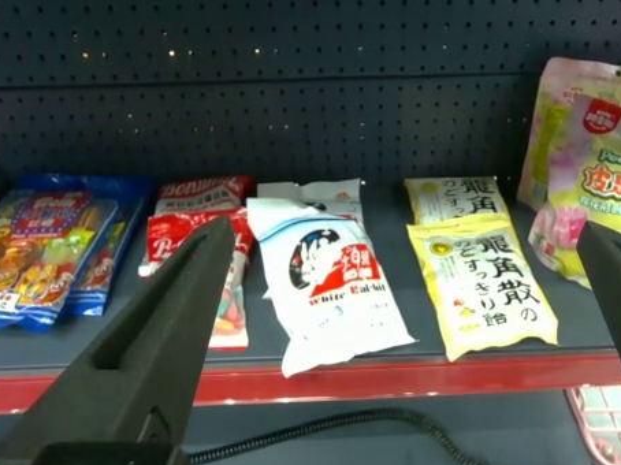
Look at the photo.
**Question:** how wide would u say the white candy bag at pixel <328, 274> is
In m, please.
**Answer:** About 0.117 meters, judging by the image.

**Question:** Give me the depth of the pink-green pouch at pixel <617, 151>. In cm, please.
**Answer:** 45.5 centimeters or so.

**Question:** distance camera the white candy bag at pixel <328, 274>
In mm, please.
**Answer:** That's 472 millimeters.

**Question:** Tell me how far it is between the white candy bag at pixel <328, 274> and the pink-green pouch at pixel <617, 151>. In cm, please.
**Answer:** Straight line: 32.0 centimeters.

